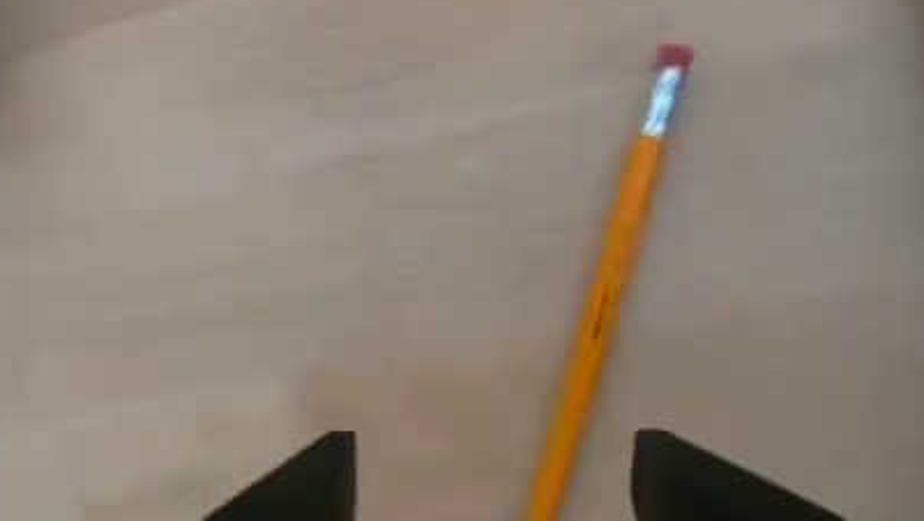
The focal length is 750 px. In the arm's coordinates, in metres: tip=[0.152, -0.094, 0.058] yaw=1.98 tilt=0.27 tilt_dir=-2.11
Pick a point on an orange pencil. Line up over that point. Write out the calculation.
Orange pencil: pixel (595, 330)
Spot straight below the gripper: (513, 370)
Gap right in the image: about 0.020 m
Gap up in the image: about 0.010 m
Image right, in the arm's axes = (cos(yaw), sin(yaw)) = (cos(1.98), sin(1.98)) = (-0.398, 0.917)
Image up, in the arm's axes = (-sin(yaw), cos(yaw)) = (-0.917, -0.398)
Move = gap right * image right + gap up * image up = 0.020 * (-0.398, 0.917) + 0.010 * (-0.917, -0.398) = (-0.017, 0.014) m
Target = tip + move = (0.152, -0.094) + (-0.017, 0.014) = (0.135, -0.080) m
Length of the move = sqrt((-0.017)^2 + 0.014^2) = 0.022 m
Lined up before the move (within 0.02 m)? 0.022 >= 0.02, so no
